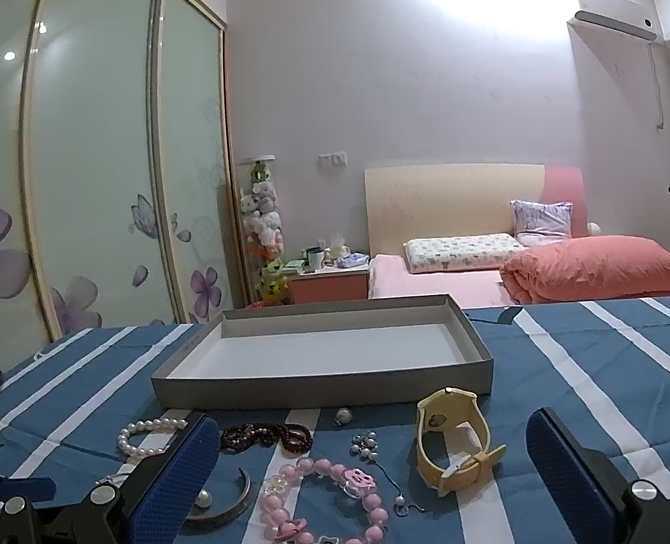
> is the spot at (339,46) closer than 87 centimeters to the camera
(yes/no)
No.
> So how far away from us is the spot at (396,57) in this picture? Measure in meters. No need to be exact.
2.10 meters.
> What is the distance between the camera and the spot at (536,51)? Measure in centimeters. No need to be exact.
194 centimeters.
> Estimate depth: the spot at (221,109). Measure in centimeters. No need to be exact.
222 centimeters.
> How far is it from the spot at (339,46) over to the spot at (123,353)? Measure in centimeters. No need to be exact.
232 centimeters.
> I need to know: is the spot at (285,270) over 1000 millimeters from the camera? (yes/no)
Yes.
